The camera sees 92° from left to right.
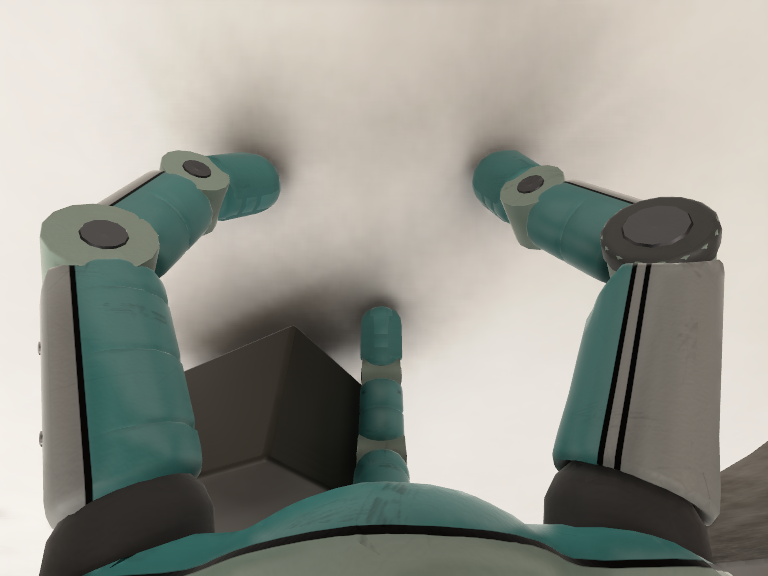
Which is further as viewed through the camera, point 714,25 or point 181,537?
point 714,25

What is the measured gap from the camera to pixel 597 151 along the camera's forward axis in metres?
0.120

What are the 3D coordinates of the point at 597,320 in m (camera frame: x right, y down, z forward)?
(0.037, 0.006, 0.064)

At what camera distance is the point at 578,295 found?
16.5cm

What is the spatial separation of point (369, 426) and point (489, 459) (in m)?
0.191

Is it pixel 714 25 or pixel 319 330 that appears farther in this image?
pixel 319 330

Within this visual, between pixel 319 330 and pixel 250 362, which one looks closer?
pixel 250 362

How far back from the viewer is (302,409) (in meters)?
0.123

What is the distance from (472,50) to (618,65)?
4.2 cm

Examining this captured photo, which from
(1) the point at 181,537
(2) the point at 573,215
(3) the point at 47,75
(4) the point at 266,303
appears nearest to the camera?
(1) the point at 181,537

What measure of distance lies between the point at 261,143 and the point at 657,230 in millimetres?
107

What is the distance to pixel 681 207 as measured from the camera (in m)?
0.067

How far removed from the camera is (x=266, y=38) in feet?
0.321

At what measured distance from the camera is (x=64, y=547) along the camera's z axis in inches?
1.65

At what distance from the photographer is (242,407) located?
12.0cm

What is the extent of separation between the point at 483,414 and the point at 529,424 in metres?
0.037

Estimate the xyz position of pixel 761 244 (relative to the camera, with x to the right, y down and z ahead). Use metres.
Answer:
(0.150, -0.017, 0.147)

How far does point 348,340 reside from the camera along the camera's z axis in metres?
0.185

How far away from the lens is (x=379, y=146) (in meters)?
0.118

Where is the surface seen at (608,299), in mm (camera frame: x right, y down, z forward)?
(39, 2, 64)

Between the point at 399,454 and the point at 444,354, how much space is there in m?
0.072

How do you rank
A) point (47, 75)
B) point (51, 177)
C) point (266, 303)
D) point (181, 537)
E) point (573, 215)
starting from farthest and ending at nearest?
point (266, 303), point (51, 177), point (47, 75), point (573, 215), point (181, 537)

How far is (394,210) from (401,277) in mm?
33
